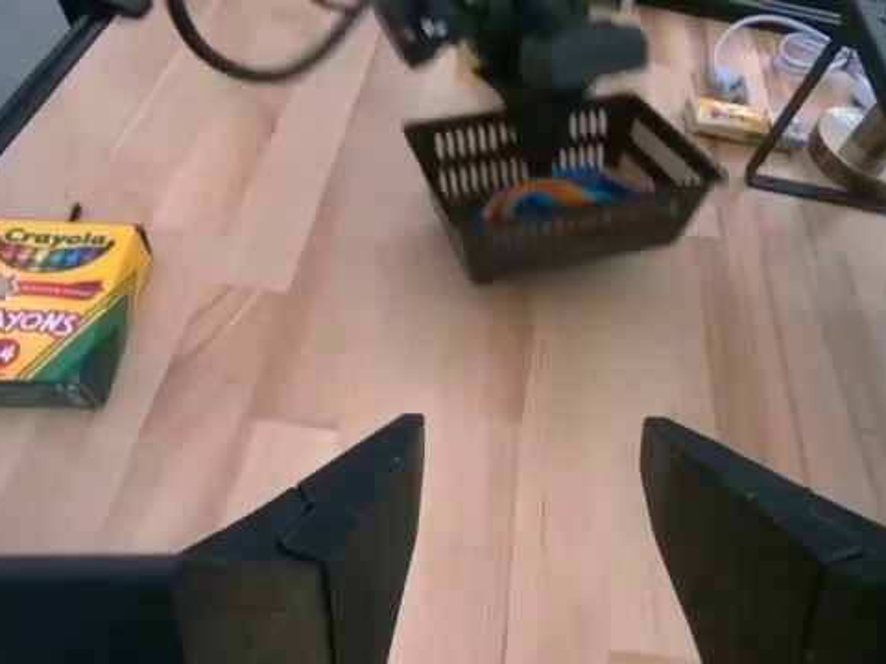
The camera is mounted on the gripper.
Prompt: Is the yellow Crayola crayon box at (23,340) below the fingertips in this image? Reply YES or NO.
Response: NO.

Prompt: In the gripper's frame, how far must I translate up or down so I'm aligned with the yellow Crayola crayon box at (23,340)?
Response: 4.3cm down.

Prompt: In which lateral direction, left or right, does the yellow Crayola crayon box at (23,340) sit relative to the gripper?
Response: Left.

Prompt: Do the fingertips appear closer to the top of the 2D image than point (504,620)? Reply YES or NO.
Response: YES.

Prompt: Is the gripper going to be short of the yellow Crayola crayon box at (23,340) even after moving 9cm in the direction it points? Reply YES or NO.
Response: YES.

